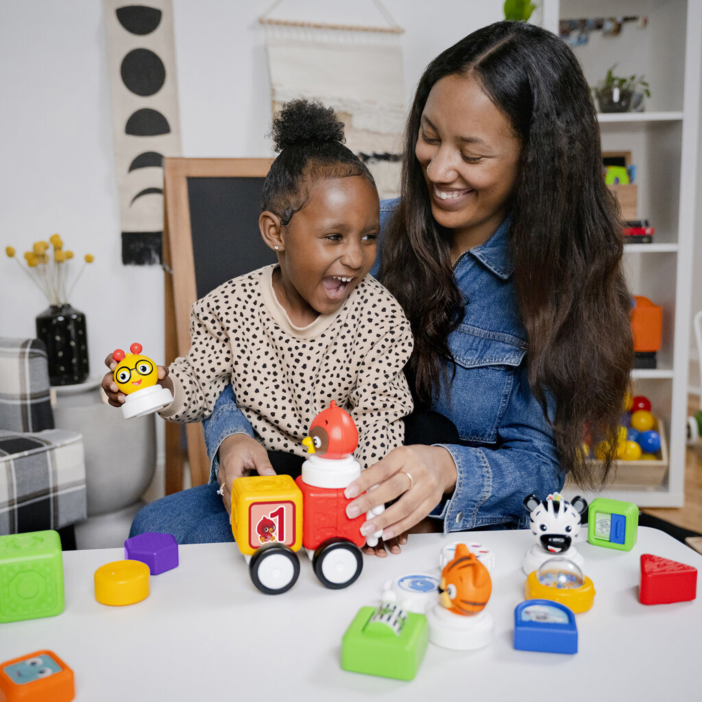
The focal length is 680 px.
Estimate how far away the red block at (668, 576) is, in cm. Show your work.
Endpoints: (640, 579), (696, 579)
Physical size ~ 5.9 cm
Apparent size = 696 - 640 = 56 px
Depth = focal length * physical size / apparent size = 680 * 5.9 / 56 = 71.6 cm
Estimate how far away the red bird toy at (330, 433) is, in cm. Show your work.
Endpoints: (333, 400), (333, 459)
Physical size ~ 6.6 cm
Apparent size = 459 - 400 = 59 px
Depth = focal length * physical size / apparent size = 680 * 6.6 / 59 = 76.1 cm
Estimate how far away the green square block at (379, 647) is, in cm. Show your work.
Endpoints: (341, 643), (427, 643)
Physical size ~ 7.6 cm
Apparent size = 427 - 341 = 86 px
Depth = focal length * physical size / apparent size = 680 * 7.6 / 86 = 60.1 cm
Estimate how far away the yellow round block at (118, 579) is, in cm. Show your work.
Endpoints: (94, 582), (149, 582)
Physical size ~ 5.9 cm
Apparent size = 149 - 94 = 55 px
Depth = focal length * physical size / apparent size = 680 * 5.9 / 55 = 72.9 cm
